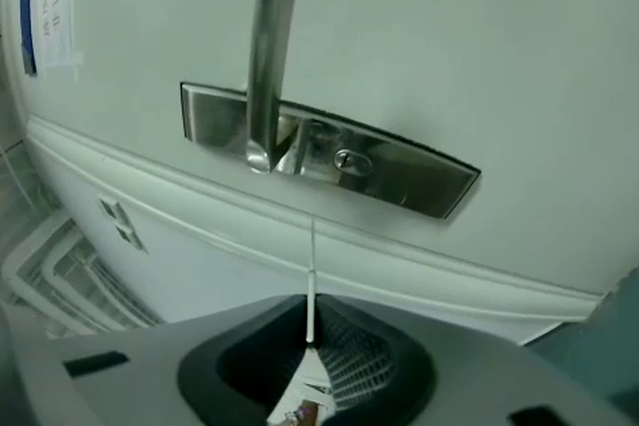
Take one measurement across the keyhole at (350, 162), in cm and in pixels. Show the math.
Real size ≈ 3.8 cm
Edges: (335, 157), (371, 169)
Size in pixels = √((371 - 335)² + (169 - 157)²) = 38 px
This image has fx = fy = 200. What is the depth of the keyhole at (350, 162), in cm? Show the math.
Depth = focal length × real size / size in pixels = 200 × 3.8 / 38 = 20.0 cm
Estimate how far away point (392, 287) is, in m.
0.294
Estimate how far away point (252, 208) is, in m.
0.277
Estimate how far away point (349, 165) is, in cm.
19.9
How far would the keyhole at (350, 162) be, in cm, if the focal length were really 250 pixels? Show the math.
Depth = focal length × real size / size in pixels = 250 × 3.8 / 38 = 25.0 cm
